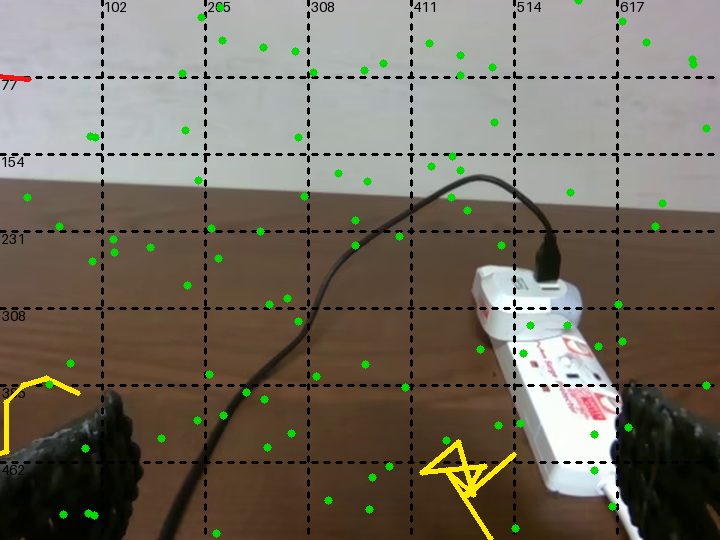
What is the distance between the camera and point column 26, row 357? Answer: 34.8 cm from the camera.
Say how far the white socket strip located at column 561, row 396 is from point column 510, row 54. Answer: Around 39.8 cm, point to point.
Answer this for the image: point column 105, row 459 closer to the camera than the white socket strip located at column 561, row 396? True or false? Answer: True
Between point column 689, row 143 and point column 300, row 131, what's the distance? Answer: Roughly 47.1 cm in a straight line.
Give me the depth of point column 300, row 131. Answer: It's about 58.0 cm away.
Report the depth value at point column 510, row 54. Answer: Looks like 53.4 cm.
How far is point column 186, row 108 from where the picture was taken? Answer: Maybe 56.7 cm.
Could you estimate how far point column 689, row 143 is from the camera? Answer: Maybe 58.0 cm.
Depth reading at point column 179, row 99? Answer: Roughly 56.2 cm from the viewpoint.
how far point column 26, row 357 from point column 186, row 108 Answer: About 33.5 cm.
